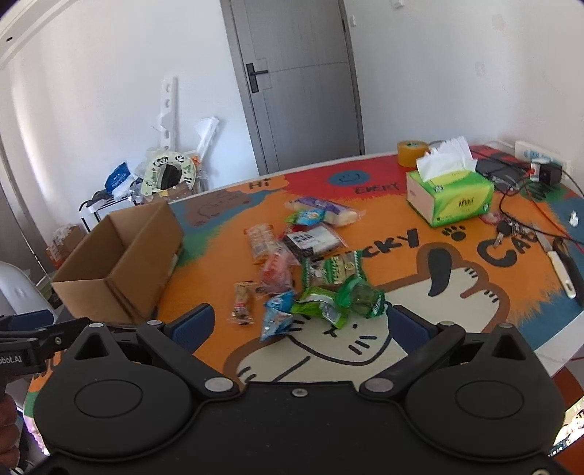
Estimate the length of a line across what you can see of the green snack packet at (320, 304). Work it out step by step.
Actual span: about 5.5 cm
Endpoints: (300, 298), (347, 314)
Span in pixels = sqrt((347 - 300)^2 + (314 - 298)^2) = 50 px
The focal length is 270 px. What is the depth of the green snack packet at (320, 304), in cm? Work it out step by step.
Depth = focal length * actual span / span in pixels = 270 * 5.5 / 50 = 29.7 cm
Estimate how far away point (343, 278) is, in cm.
32.0
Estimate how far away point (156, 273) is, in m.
0.36
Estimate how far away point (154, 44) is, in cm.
139.4
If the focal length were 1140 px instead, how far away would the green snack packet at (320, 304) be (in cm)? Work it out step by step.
Depth = focal length * actual span / span in pixels = 1140 * 5.5 / 50 = 125.4 cm
